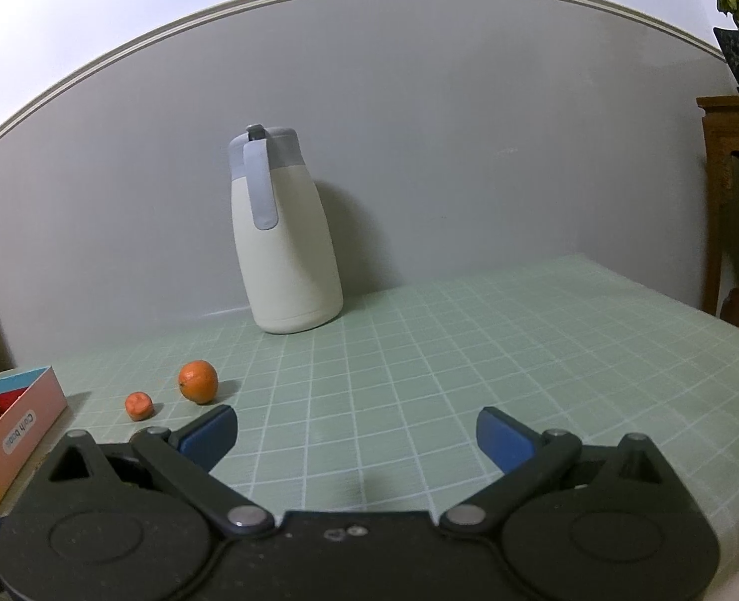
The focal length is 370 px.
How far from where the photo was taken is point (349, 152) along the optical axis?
54.5 centimetres

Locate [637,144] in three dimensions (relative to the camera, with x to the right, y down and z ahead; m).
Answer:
(0.547, -0.328, 0.561)

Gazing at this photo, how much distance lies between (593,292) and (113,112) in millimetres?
828

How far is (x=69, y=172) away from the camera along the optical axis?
500 mm

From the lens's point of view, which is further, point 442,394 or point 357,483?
point 442,394

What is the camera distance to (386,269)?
1.963ft

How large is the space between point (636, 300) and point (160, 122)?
2.511 ft

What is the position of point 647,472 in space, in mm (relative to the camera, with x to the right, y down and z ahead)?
(69, 41, 64)

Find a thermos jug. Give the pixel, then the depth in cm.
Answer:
(288,242), 43.9 cm

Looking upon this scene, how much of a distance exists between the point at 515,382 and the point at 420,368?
0.302 feet

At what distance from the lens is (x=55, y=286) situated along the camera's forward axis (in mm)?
553

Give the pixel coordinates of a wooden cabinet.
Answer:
(731, 193)

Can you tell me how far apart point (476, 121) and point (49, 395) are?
73.8 centimetres

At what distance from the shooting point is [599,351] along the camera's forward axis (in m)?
0.30

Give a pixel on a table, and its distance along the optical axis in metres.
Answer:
(467, 342), 0.370 metres

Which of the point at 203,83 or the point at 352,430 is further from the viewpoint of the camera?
the point at 203,83

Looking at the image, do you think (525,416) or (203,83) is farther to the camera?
(203,83)

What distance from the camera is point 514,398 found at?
10.39 inches

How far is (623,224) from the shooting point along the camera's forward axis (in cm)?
60.3

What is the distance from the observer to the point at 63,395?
0.35 m
